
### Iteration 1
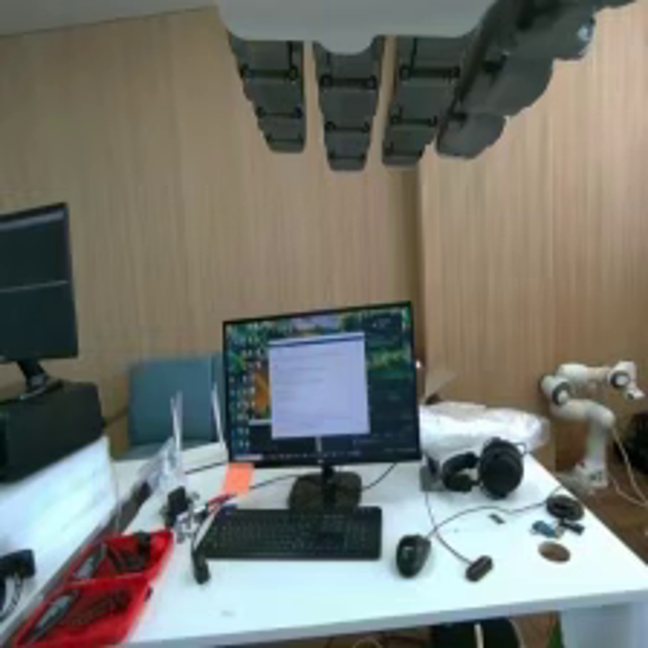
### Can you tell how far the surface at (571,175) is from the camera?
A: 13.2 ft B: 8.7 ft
B

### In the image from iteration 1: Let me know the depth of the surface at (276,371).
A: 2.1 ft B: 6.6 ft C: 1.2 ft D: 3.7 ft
D

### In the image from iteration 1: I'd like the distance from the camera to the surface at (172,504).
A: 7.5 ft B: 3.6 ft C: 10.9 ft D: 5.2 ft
B


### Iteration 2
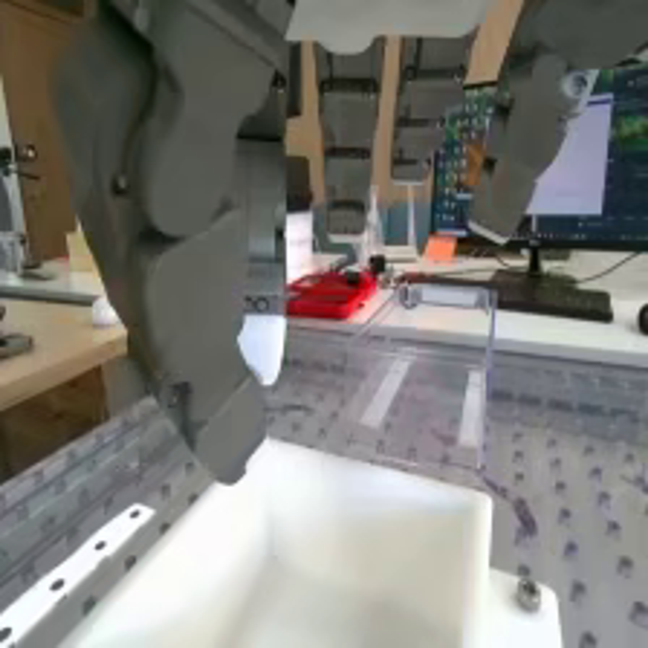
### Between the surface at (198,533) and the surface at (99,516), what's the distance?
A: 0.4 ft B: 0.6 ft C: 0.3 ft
A

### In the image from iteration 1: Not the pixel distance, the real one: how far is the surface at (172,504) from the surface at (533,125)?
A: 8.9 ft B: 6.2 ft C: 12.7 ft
A

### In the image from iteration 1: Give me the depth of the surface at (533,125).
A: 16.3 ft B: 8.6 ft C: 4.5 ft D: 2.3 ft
B


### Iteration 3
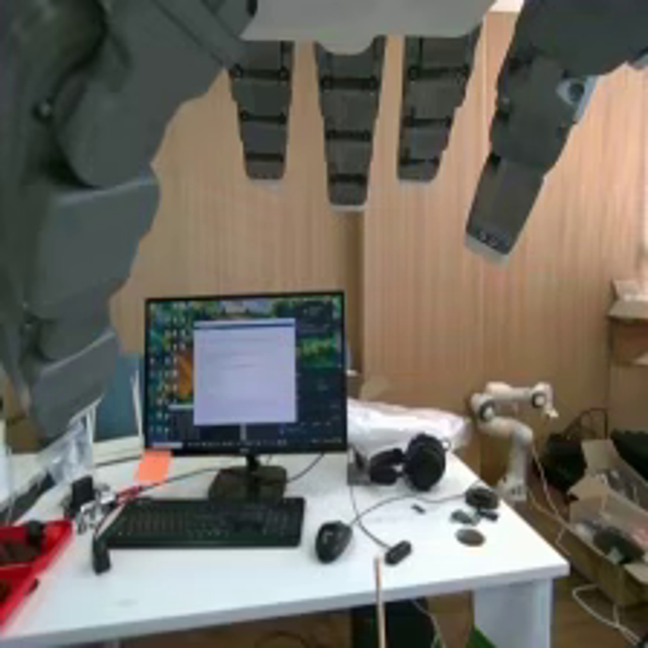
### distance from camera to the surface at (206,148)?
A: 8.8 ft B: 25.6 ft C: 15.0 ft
A

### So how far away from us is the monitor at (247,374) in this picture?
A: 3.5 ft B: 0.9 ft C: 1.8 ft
A

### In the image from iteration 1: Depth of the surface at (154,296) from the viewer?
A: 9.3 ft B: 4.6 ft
A

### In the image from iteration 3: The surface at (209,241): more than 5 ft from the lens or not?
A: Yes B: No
A

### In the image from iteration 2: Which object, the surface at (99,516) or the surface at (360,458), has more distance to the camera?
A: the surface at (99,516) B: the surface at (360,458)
B

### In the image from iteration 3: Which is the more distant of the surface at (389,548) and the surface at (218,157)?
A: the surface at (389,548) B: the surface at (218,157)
B

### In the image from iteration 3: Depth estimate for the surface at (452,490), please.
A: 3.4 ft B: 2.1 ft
A

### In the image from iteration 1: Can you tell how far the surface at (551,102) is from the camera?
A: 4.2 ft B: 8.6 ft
B

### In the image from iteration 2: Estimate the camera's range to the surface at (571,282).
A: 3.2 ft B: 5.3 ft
A

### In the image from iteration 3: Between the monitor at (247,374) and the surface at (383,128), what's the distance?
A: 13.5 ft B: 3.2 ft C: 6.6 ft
C

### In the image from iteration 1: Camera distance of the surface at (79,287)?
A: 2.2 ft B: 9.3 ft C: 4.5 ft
B

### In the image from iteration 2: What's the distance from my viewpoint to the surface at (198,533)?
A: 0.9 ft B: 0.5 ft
B

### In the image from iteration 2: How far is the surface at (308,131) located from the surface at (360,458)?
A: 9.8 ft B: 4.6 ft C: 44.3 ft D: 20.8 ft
A

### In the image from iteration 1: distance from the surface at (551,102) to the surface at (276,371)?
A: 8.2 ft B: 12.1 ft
A

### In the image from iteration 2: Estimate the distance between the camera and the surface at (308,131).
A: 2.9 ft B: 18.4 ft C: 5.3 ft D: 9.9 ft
D

